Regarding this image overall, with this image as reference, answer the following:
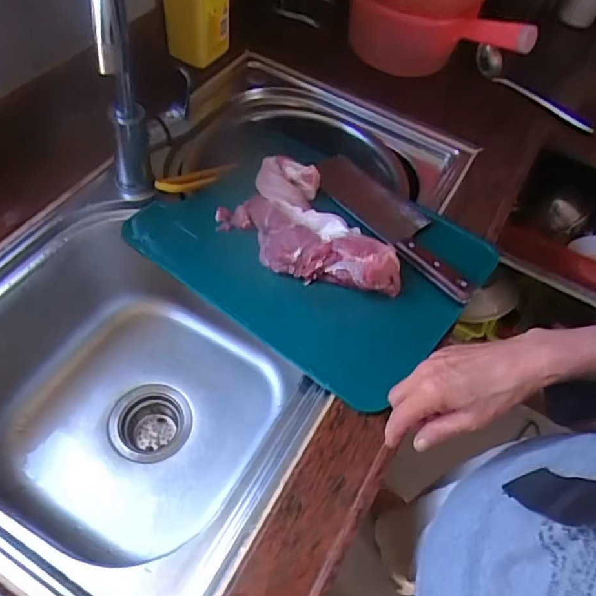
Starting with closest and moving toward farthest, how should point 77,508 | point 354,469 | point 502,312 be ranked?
point 354,469 → point 77,508 → point 502,312

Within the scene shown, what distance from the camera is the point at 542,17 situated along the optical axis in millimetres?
1048

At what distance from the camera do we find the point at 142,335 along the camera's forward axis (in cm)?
78.1

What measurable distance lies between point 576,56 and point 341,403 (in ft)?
3.634

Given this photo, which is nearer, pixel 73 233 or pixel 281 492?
pixel 281 492

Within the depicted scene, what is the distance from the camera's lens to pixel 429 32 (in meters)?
0.772

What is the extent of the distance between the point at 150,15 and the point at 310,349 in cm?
55.3

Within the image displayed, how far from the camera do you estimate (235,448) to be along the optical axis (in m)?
0.702

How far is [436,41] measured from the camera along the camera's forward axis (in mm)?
802

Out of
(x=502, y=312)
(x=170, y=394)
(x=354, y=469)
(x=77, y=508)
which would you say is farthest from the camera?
(x=502, y=312)

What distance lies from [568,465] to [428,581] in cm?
14.4

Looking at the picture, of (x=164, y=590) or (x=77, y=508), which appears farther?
(x=77, y=508)

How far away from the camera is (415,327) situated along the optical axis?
57.9 centimetres

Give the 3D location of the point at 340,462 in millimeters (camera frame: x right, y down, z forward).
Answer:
(41, 156, 492)

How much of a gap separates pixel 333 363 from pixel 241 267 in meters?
0.171

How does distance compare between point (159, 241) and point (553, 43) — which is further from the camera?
point (553, 43)

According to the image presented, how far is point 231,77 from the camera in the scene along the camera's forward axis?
837mm

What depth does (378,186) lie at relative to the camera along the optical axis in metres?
0.718

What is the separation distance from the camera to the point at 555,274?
109.6 cm

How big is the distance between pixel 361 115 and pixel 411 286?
1.159ft

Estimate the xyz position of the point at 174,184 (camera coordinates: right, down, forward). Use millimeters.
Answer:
(-162, -148, 675)

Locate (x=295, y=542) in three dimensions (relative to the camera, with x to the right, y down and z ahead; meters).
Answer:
(-0.002, 0.212, 0.448)

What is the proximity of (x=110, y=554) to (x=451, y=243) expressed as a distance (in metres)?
0.553
